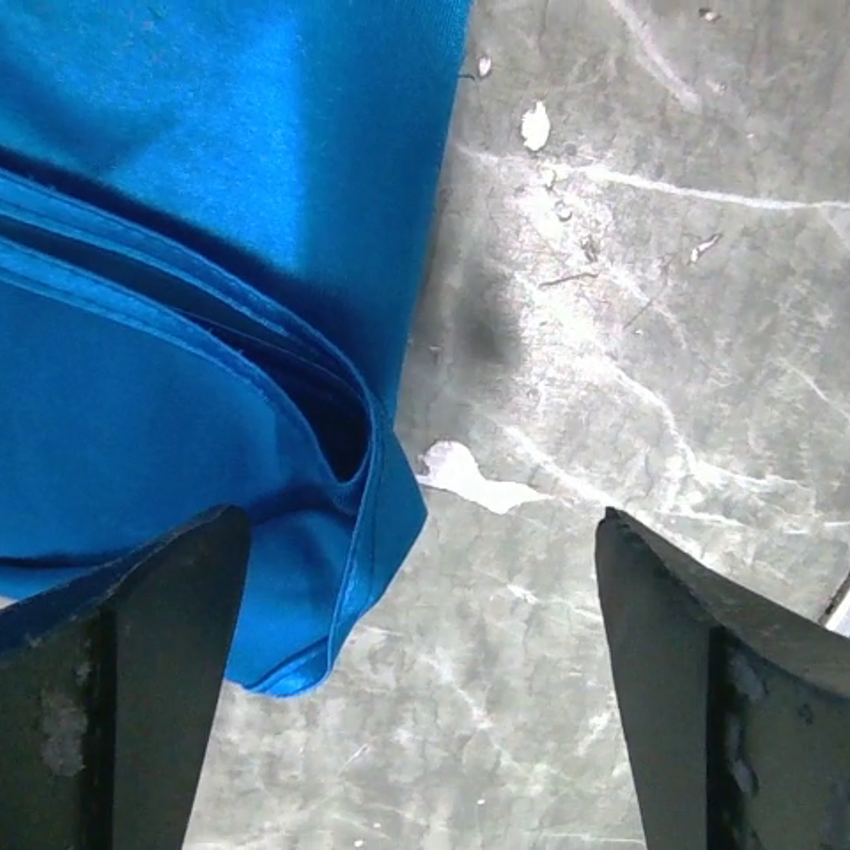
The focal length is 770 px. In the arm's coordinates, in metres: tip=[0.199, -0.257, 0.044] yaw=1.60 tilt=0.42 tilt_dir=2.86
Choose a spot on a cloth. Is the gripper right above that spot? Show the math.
Cloth: at (68, 204)
Spot straight below the gripper: (411, 477)
Error right in the image ≈ -0.061 m
Error up in the image ≈ 0.056 m
Image right, in the arm's axes = (cos(yaw), sin(yaw)) = (cos(1.60), sin(1.60)) = (-0.029, 1.000)
Image up, in the arm's axes = (-sin(yaw), cos(yaw)) = (-1.000, -0.029)
Move = error right · image right + error up · image up = -0.061 · (-0.029, 1.000) + 0.056 · (-1.000, -0.029) = (-0.054, -0.063) m
Goal = tip + move = (0.199, -0.257) + (-0.054, -0.063) = (0.145, -0.320) m
Length of the move = √((-0.054)² + (-0.063)²) = 0.083 m
Lined up (within 0.02 m)? 0.083 ≥ 0.02, so no
